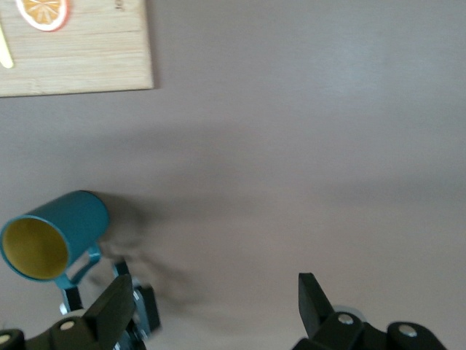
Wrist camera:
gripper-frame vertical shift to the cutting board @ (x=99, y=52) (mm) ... up: 183
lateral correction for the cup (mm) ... left: 229
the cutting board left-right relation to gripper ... left
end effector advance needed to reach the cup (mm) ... 185
